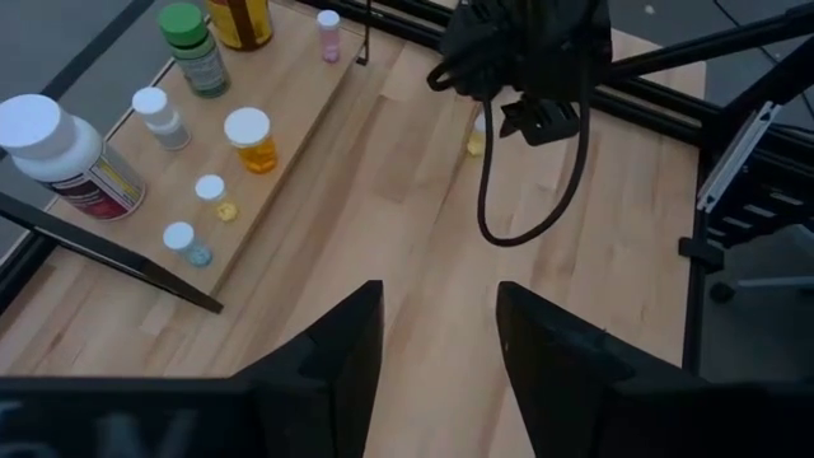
Input: Please state the horizontal and vertical adjustment that aligns the gripper's axis with the pale round cap at (38, 129). Give it in centimetres. Answer in a sentence.
Output: The alignment correction needed for the pale round cap at (38, 129) in the tool frame is 30.3 centimetres left and 2.3 centimetres up.
Input: How much reach is still needed along the approach axis to get level with the pale round cap at (38, 129), in centimetres? Answer in a sentence.
Output: Along the gripper's pointing direction, the pale round cap at (38, 129) lies ahead of the fingertips by 23.2 centimetres.
